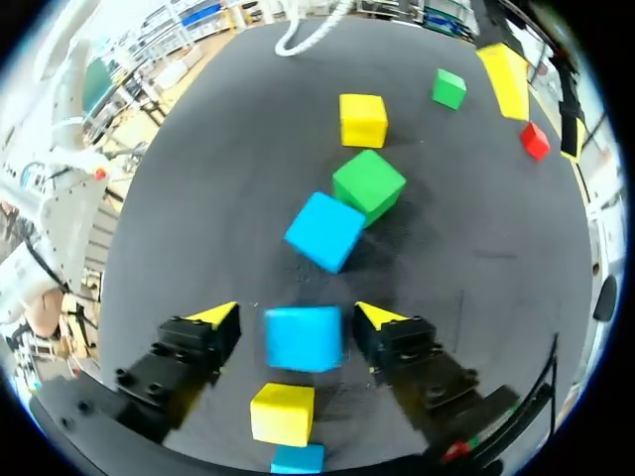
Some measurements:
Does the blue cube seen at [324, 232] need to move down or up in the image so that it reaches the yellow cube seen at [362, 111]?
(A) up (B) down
(A) up
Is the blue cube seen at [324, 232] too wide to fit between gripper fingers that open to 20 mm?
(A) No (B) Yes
(B) Yes
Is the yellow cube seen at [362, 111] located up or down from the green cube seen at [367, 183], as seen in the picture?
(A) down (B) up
(B) up
